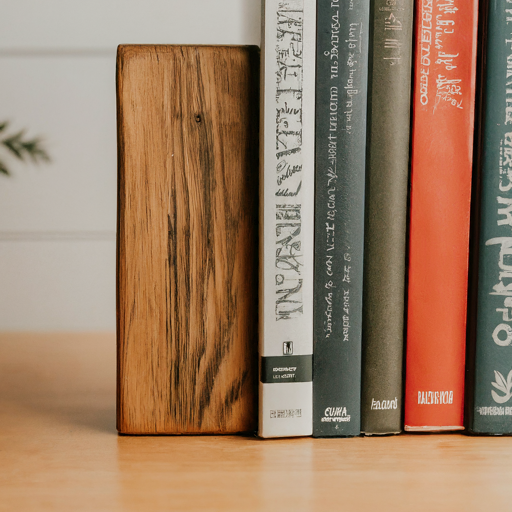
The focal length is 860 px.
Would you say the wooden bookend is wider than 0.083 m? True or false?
False
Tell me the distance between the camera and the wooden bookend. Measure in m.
0.376 m from the camera.
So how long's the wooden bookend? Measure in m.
Estimated 0.170 m.
